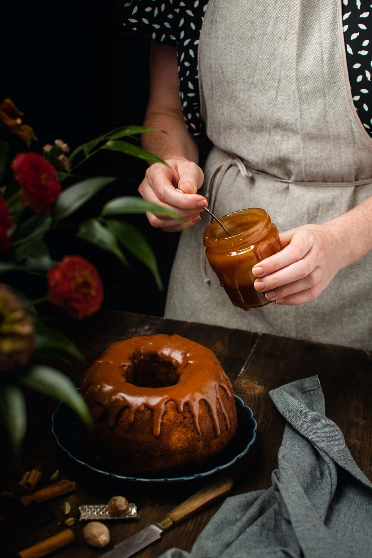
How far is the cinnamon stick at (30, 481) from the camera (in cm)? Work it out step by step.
Edge pixels: (38, 469), (22, 494)
Actual size: about 4.6 cm
Apparent size = sqrt((38 - 22)^2 + (494 - 469)^2) = 30 px
Focal length: about 510 px
Distance from the camera = focal length * actual size / apparent size = 510 * 4.6 / 30 = 78.2 cm
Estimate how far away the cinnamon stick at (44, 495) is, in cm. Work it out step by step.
Edge pixels: (20, 501), (75, 483)
Actual size: about 8.8 cm
Apparent size = sqrt((75 - 20)^2 + (501 - 483)^2) = 58 px
Distance from the camera = focal length * actual size / apparent size = 510 * 8.8 / 58 = 77.4 cm
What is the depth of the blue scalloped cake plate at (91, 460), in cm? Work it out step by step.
Edge pixels: (54, 437), (258, 427)
Actual size: about 34.0 cm
Apparent size = sqrt((258 - 54)^2 + (437 - 427)^2) = 204 px
Distance from the camera = focal length * actual size / apparent size = 510 * 34.0 / 204 = 85.0 cm
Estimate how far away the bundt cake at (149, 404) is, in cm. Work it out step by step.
Edge pixels: (84, 400), (235, 400)
Actual size: about 23.8 cm
Apparent size = 235 - 84 = 151 px
Distance from the camera = focal length * actual size / apparent size = 510 * 23.8 / 151 = 80.4 cm
